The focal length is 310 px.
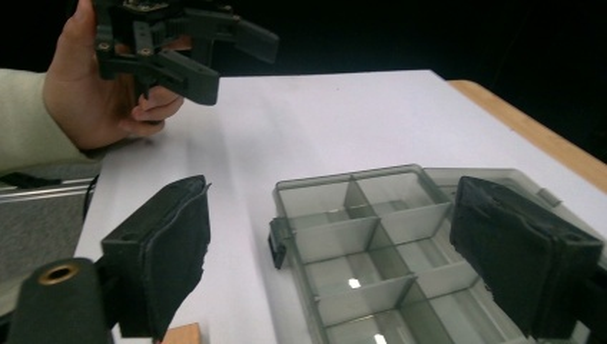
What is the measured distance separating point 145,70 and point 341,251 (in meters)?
0.184

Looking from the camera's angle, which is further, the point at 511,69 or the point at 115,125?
the point at 511,69

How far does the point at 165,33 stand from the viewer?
0.241 m

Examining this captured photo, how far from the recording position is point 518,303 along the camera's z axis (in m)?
0.070

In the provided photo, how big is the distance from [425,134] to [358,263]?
0.225m

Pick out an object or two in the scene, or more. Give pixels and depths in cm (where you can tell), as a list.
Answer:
- block (182, 334)
- box (372, 237): 23.2 cm

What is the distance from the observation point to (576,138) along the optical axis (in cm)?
118.5

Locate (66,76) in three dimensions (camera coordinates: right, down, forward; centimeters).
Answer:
(-18.3, -7.4, 24.0)

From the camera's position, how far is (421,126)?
40.7cm

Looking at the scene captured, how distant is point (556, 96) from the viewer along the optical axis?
118.6 centimetres

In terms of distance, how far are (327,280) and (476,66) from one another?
1217mm

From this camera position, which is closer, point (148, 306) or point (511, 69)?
point (148, 306)

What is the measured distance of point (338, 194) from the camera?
265 millimetres

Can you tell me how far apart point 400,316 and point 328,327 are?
50 millimetres

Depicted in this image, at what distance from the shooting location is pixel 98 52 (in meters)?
0.184

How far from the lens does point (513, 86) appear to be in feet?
4.229

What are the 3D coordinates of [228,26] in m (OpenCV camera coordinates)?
(-0.065, -0.126, 0.268)

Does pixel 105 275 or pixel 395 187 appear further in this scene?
pixel 395 187
